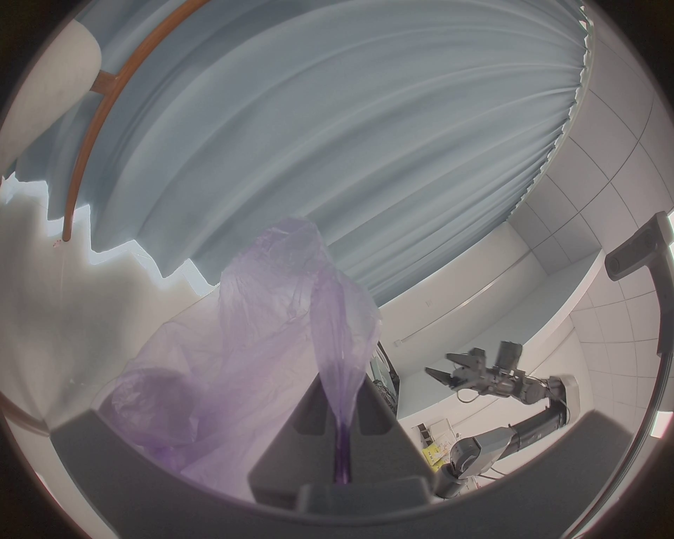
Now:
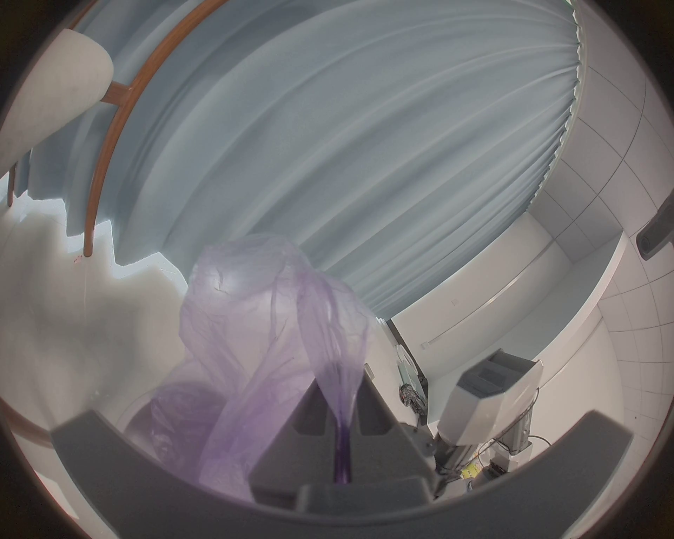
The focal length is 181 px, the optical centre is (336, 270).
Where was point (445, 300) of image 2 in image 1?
[420, 301]
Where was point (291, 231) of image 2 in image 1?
[266, 224]
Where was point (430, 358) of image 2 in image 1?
[402, 356]
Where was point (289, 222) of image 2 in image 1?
[264, 216]
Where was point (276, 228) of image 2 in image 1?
[251, 221]
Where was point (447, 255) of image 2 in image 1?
[423, 257]
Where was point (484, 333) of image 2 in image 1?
[456, 334]
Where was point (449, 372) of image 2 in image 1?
[420, 370]
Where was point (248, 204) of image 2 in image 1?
[223, 196]
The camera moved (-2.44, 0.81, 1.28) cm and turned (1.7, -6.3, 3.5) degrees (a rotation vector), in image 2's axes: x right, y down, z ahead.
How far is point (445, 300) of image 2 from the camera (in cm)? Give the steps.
Match in image 1: (420, 301)
Lens distortion: too large to triangulate
Estimated depth ~ 215.0 cm
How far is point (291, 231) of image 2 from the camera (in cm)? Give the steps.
Match in image 1: (266, 224)
Lens distortion: small
Corrected for the turn = (266, 224) rotated by (-1.7, 6.3, -3.5) degrees = (286, 235)
Shift in x = 286 - 291 = -5 px, too small to triangulate
Estimated depth ~ 51.0 cm
